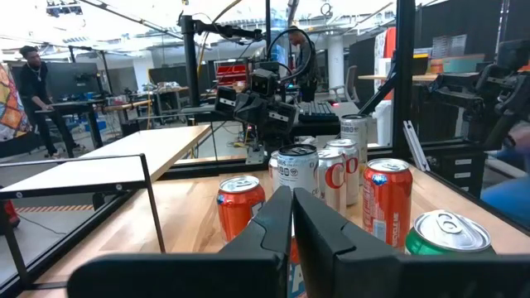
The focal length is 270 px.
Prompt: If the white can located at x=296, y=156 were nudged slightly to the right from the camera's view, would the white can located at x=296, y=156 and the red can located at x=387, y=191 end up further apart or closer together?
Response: closer together

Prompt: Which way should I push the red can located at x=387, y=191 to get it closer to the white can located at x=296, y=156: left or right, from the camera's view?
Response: left

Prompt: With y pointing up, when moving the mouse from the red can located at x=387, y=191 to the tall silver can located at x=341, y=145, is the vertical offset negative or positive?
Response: positive

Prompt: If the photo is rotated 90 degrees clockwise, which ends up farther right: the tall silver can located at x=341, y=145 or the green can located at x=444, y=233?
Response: the tall silver can

